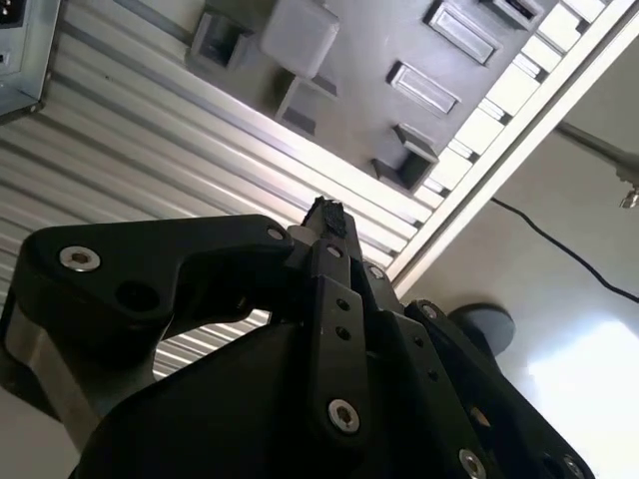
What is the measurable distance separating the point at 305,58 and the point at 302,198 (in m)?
0.200

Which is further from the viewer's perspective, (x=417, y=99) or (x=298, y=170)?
(x=298, y=170)

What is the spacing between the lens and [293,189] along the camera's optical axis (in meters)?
0.364

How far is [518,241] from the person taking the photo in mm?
1364

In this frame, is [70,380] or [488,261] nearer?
[70,380]

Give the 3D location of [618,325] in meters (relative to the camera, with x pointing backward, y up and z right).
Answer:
(-1.586, -0.354, 1.219)

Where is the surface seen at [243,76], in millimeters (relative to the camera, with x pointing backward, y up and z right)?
(-307, 127, -59)

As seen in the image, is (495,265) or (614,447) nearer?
(495,265)

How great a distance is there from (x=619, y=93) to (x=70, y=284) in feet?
4.694

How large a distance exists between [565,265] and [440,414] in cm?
161.1

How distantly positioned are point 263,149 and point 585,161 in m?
1.250

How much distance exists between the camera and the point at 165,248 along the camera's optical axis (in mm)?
82

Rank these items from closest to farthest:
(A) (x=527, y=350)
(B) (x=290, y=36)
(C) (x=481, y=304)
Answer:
(B) (x=290, y=36), (C) (x=481, y=304), (A) (x=527, y=350)

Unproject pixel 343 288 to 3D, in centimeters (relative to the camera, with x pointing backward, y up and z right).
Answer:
(-9.8, -1.2, 0.6)

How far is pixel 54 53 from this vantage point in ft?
0.988

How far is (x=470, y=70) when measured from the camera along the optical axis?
30.1 centimetres

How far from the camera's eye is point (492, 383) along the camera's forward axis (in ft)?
0.304

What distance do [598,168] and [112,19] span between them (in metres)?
1.398

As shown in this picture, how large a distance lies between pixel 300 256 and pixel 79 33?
11.71 inches

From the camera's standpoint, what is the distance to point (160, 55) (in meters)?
0.303

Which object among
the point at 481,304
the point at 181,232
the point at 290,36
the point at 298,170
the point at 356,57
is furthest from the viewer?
the point at 481,304

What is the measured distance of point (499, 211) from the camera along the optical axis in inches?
51.16

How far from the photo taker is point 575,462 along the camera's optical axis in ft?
0.258
